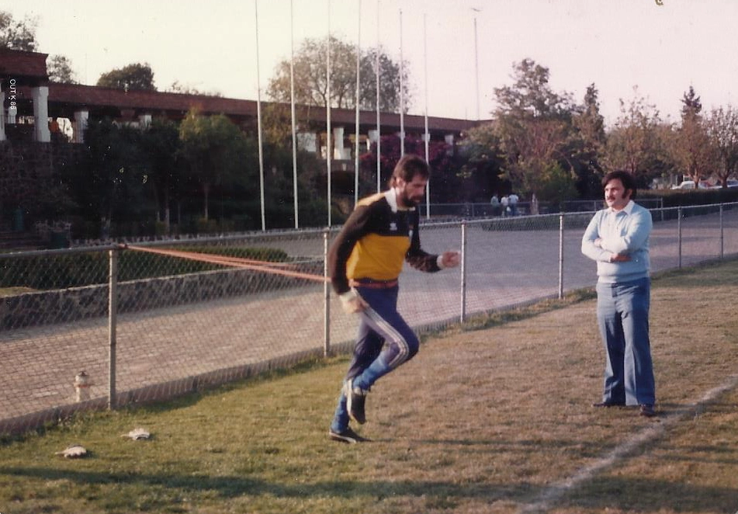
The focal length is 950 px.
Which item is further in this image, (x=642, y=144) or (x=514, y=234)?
(x=642, y=144)

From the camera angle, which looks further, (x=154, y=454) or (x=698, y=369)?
(x=698, y=369)

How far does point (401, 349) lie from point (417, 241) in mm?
903

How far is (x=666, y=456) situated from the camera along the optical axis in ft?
20.2

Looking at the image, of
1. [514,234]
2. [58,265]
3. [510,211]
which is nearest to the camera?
[58,265]

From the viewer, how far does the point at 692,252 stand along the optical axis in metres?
24.2

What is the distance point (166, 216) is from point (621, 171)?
86.8 ft

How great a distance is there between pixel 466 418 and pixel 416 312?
7.14 metres

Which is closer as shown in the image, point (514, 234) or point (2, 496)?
point (2, 496)

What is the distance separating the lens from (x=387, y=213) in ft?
20.1

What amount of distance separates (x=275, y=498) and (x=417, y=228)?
7.06 ft

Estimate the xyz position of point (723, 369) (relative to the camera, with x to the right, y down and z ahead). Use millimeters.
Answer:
(3442, 1096, 9172)

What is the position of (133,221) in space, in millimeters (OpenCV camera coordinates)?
(-7337, -1098, 29391)

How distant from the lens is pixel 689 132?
5291 centimetres

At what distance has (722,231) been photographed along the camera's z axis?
76.0 ft

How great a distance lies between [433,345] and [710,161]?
157 feet

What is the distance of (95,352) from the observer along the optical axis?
10.8 m

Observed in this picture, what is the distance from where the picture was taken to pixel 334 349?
10680 mm

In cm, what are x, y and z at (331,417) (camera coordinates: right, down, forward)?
(-29, 124, 731)

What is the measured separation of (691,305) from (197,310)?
7.29 meters

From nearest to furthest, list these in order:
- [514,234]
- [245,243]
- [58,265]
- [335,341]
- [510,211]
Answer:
[335,341] < [58,265] < [245,243] < [514,234] < [510,211]

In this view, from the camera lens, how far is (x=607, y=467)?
5895 mm

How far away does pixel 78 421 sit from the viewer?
7340mm
